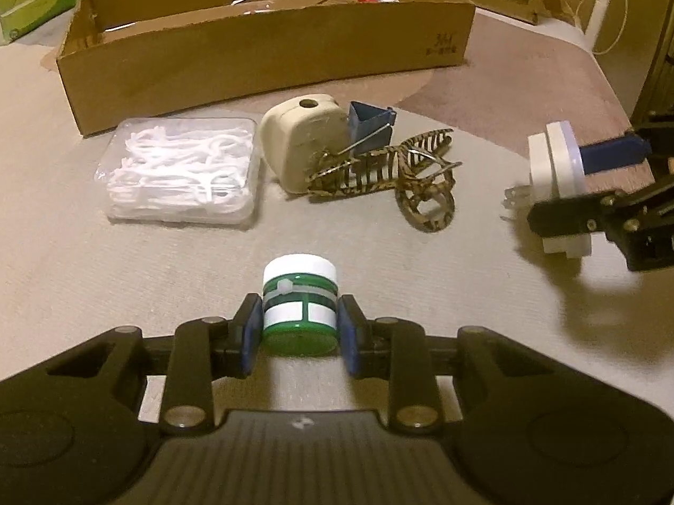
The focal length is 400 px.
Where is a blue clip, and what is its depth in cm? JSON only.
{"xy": [366, 120], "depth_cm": 21.1}
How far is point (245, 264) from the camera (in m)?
0.189
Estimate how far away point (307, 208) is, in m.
0.214
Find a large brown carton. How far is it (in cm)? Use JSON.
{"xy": [248, 25], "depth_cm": 24.0}
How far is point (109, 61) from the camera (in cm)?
21.9
